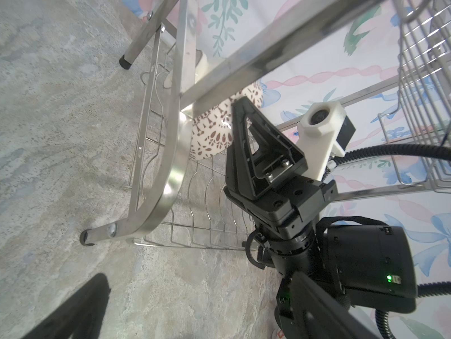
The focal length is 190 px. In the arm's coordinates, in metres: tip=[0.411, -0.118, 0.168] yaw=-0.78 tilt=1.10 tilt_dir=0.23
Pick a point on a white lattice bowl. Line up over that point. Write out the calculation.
White lattice bowl: at (212, 138)
Going straight down, the gripper lands at: (92, 267)
Offset right in the picture ≈ 0.035 m
Offset up in the picture ≈ 0.100 m
Picture right, in the arm's axes = (cos(yaw), sin(yaw)) = (cos(-0.78), sin(-0.78)) = (0.711, -0.703)
Picture up, in the arm's axes = (-sin(yaw), cos(yaw)) = (0.703, 0.711)
Move = offset right × picture right + offset up × picture up = 0.035 × (0.711, -0.703) + 0.100 × (0.703, 0.711) = (0.095, 0.046) m
Goal = tip + move = (0.411, -0.118) + (0.095, 0.046) = (0.506, -0.072) m
Distance to move = √(0.095² + 0.046²) = 0.106 m
Lined up already (within 0.02 m)? 0.106 ≥ 0.02, so no
